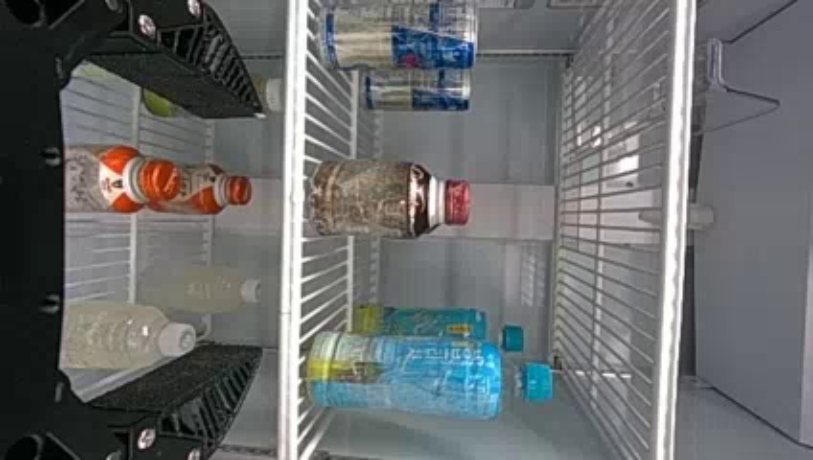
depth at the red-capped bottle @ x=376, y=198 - 328 mm.
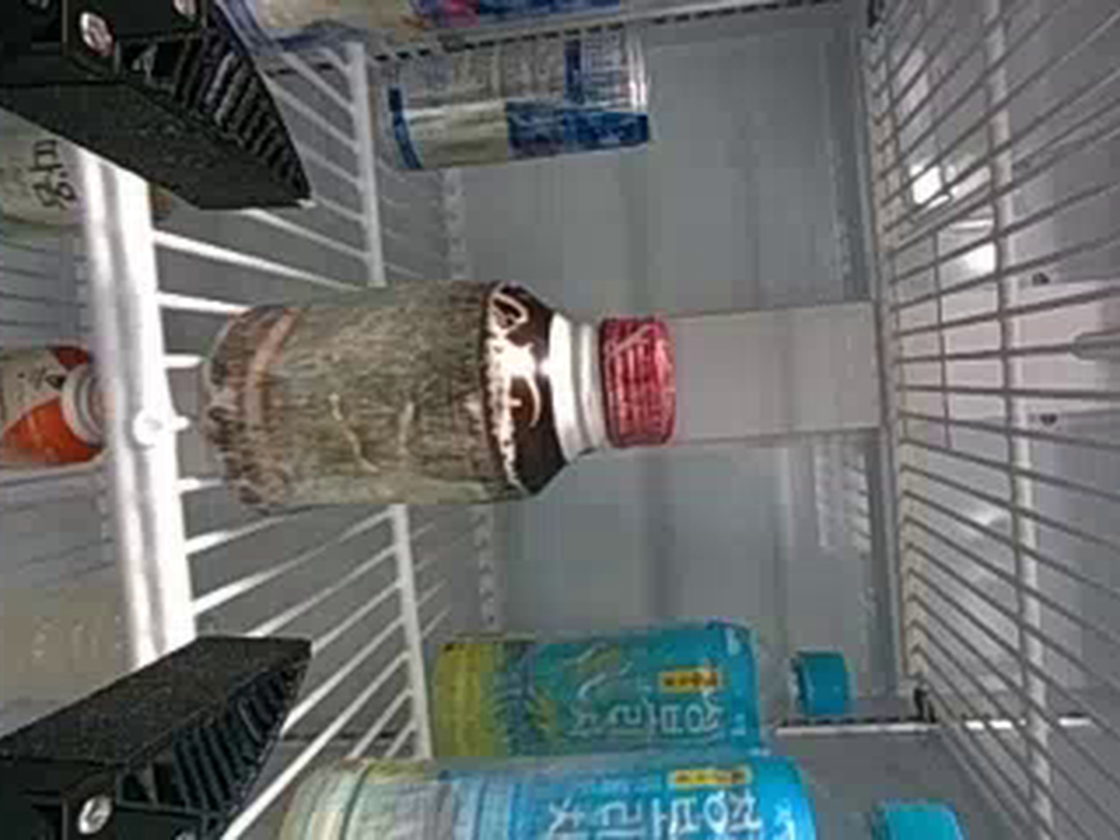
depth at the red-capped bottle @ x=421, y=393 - 199 mm.
